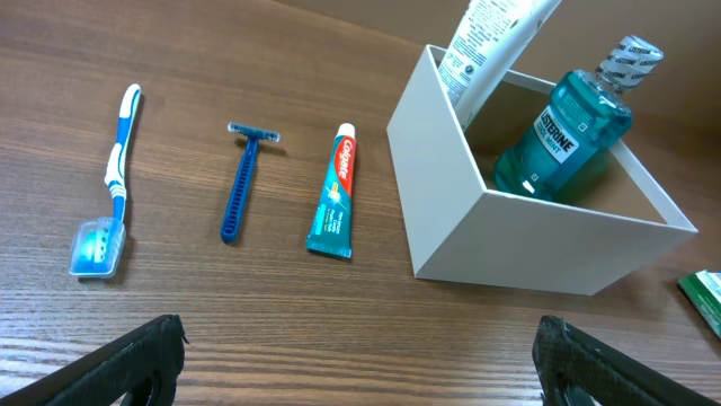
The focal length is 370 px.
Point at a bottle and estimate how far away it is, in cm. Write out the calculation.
Location: (584, 120)
Edges: (552, 93), (606, 147)
Size in pixels = sqrt((606 - 552)^2 + (147 - 93)^2) = 76 px
Actual size ≈ 6.7 cm
Distance = focal length * actual size / size in pixels = 370 * 6.7 / 76 = 32.6 cm
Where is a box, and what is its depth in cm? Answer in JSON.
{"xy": [491, 237], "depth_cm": 24.8}
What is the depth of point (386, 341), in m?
0.24
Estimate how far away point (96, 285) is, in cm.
21.0
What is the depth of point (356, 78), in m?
0.46
